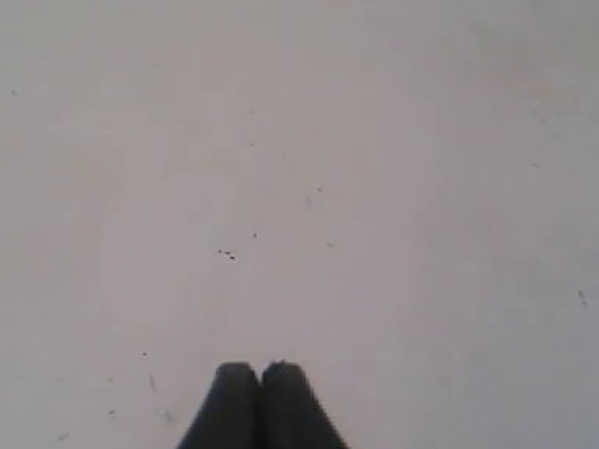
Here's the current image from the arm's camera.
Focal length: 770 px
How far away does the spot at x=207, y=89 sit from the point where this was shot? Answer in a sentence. The depth of the spot at x=207, y=89 is 40.1 cm.
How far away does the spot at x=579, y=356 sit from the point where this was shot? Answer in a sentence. The depth of the spot at x=579, y=356 is 28.6 cm.
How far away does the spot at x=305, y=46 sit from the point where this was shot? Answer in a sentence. The depth of the spot at x=305, y=46 is 43.6 cm.
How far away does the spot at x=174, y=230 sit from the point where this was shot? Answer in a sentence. The depth of the spot at x=174, y=230 is 32.4 cm.
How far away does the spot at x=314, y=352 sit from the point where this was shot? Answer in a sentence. The depth of the spot at x=314, y=352 is 28.2 cm.
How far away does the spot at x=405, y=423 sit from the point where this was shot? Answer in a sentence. The depth of the spot at x=405, y=423 is 26.3 cm.
